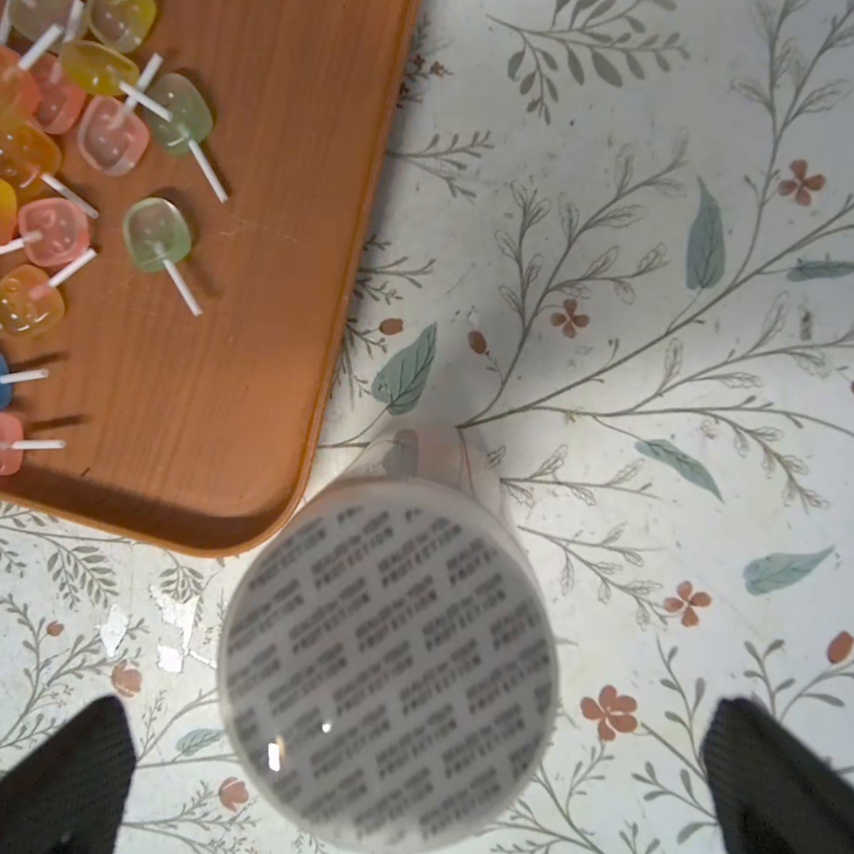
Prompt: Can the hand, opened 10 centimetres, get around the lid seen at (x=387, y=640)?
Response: yes

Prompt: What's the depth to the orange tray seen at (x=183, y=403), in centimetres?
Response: around 21.2 centimetres

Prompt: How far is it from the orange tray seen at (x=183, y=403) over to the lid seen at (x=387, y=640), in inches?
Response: around 5.9 inches

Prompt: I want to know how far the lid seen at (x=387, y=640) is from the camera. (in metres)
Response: around 0.092 metres

